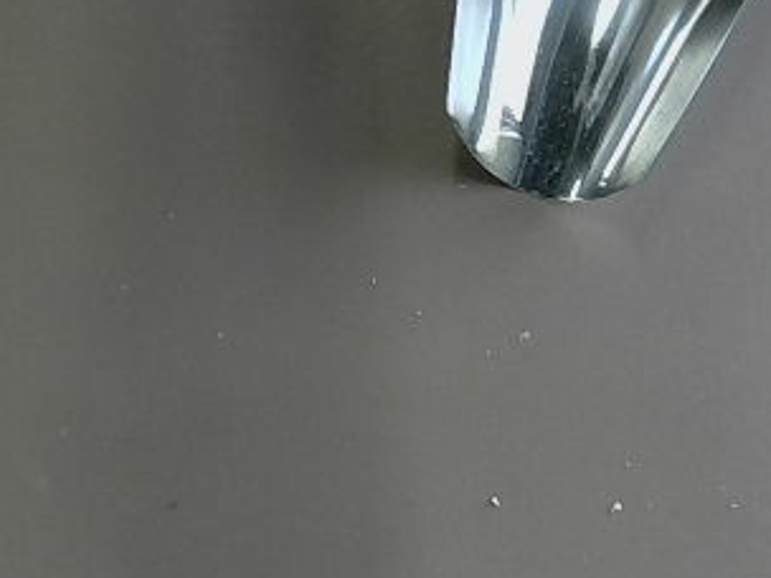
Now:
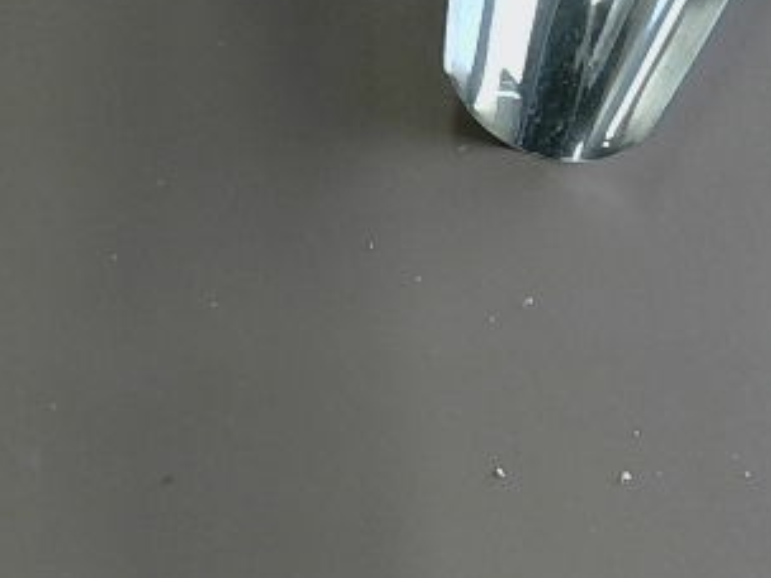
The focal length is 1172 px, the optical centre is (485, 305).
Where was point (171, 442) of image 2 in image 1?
[176, 467]
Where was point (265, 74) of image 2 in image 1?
[273, 112]
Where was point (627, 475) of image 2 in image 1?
[619, 505]
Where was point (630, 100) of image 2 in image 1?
[626, 142]
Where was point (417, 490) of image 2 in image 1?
[415, 517]
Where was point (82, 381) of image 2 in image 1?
[90, 407]
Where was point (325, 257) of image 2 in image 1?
[329, 289]
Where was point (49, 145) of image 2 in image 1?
[63, 178]
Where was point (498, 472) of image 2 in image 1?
[494, 500]
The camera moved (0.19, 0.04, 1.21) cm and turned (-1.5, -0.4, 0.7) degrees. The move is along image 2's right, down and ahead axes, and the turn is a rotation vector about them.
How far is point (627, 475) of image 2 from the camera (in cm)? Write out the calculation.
Same point in image 1: (619, 505)
Lens distortion: small
With the camera's turn undone = (619, 505) rotated by (1.5, 0.4, -0.7) degrees = (629, 472)
Shift in y = 472 - 475 = -3 px, too small to triangulate
Depth by eye: about 36.4 cm
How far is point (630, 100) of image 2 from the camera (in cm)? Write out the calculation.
Same point in image 1: (626, 142)
Lens distortion: small
With the camera's turn undone = (626, 142) rotated by (1.5, 0.4, -0.7) degrees = (633, 109)
Shift in y = 109 - 100 = 9 px, too small to triangulate
Depth by eye: about 35.2 cm
